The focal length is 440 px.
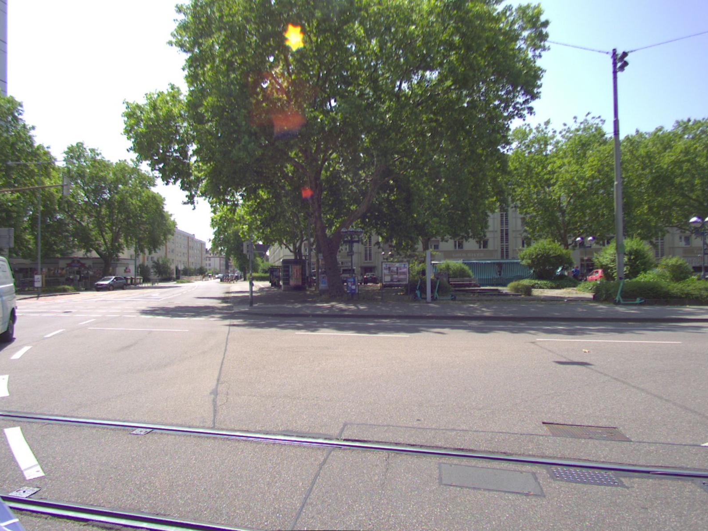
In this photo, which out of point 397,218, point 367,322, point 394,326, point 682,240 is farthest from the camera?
point 682,240

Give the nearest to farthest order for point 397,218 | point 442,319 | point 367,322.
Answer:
point 367,322 < point 442,319 < point 397,218

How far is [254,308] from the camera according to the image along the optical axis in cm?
1980

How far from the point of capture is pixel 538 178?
4888 centimetres

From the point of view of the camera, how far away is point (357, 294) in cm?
2657

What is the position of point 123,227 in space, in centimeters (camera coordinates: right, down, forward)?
(-3207, -516, 5931)

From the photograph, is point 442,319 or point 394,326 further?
point 442,319

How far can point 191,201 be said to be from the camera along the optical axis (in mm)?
34656

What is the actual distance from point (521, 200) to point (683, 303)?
30.5 m

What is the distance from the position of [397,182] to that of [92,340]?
1047 inches

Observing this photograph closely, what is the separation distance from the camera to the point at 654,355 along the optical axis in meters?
8.19

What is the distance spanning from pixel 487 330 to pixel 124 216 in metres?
66.5

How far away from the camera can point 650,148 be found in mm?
47105

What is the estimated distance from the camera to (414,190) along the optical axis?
32.9 m

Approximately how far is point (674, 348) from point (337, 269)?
60.6 ft

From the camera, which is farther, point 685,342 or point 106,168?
point 106,168

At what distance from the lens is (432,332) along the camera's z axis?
1178 centimetres

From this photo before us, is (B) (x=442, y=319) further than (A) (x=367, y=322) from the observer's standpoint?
Yes

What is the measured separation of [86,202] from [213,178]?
39.0 meters

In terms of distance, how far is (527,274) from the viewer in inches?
1603

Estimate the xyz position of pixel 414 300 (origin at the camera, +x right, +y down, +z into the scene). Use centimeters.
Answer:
(307, 172, 2276)

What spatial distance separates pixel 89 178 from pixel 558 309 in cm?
5604

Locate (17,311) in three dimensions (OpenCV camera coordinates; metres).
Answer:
(-8.08, 1.08, 10.07)
